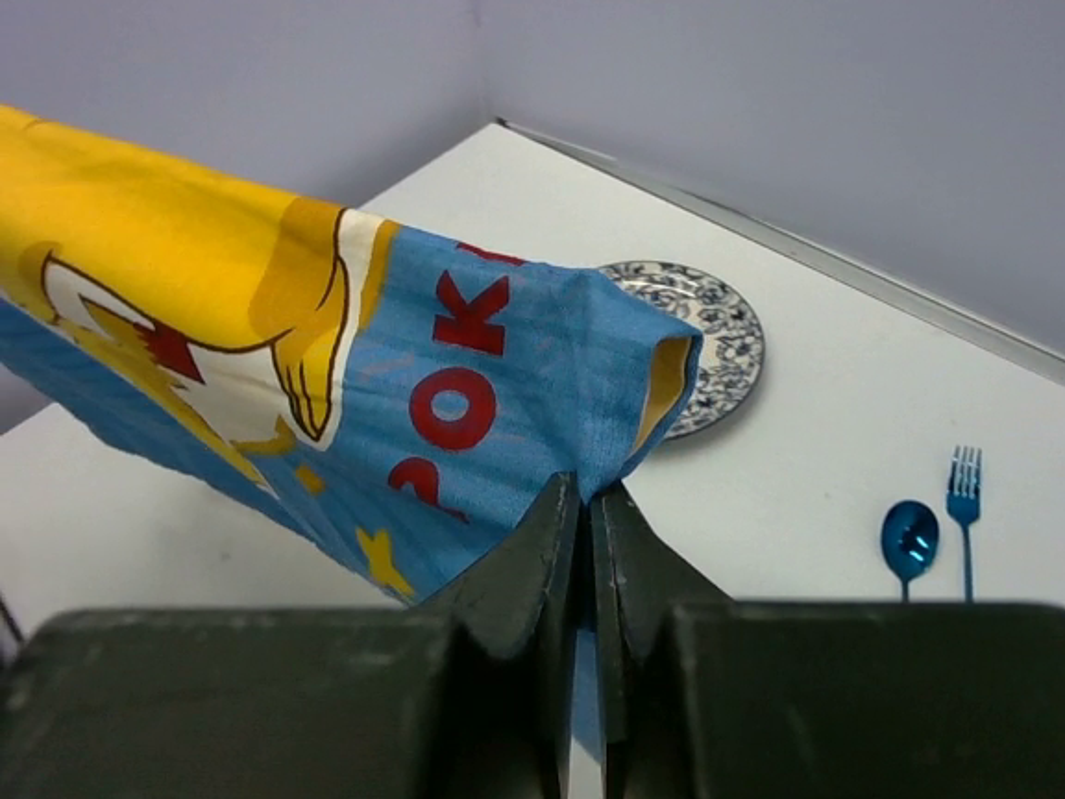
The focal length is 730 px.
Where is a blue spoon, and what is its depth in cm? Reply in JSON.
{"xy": [910, 537], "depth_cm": 51.9}
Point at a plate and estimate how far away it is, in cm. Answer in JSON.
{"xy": [685, 291], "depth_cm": 69.5}
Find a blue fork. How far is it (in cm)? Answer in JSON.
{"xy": [964, 498], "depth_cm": 54.8}
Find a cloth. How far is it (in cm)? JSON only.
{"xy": [376, 380], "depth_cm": 18.1}
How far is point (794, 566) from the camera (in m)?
0.52
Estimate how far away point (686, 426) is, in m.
0.60
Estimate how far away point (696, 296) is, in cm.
68.9
